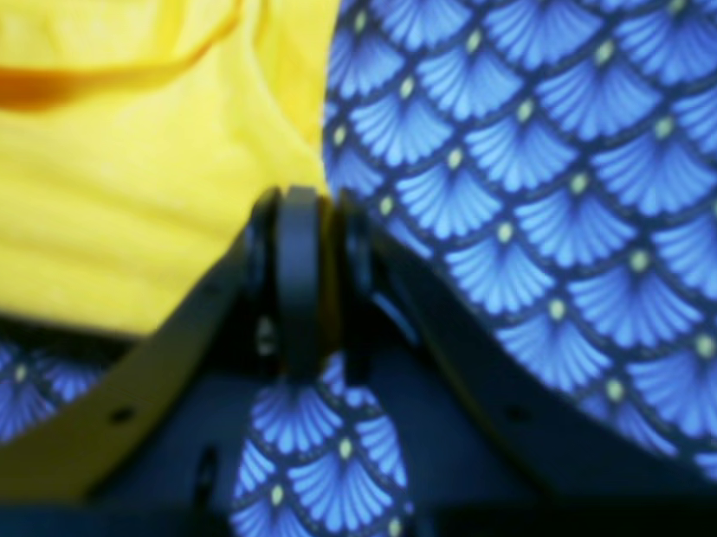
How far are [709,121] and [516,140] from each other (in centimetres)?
5.6

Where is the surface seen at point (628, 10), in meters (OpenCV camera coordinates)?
(0.083, -0.080, 0.150)

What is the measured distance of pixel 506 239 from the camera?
0.15 m

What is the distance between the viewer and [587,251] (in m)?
0.15

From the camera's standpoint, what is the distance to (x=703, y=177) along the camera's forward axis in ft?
0.49

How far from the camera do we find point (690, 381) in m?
0.15

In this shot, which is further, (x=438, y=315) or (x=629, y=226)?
(x=629, y=226)

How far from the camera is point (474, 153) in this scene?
0.16 meters

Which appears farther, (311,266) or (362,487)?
(362,487)

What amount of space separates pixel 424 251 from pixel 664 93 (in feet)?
0.29

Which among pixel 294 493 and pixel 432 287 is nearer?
pixel 432 287

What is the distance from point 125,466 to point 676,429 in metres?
0.16

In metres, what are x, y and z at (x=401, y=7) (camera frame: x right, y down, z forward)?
(0.014, -0.087, 0.156)

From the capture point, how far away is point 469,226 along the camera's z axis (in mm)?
156

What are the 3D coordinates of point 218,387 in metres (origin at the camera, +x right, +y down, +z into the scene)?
(-0.022, 0.018, 0.073)

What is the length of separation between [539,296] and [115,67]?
0.502 feet

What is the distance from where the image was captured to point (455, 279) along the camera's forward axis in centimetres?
15.6

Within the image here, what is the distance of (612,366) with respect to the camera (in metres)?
0.15

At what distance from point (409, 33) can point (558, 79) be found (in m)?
0.05

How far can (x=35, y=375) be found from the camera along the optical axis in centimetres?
15.5

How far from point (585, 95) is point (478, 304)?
0.242 ft
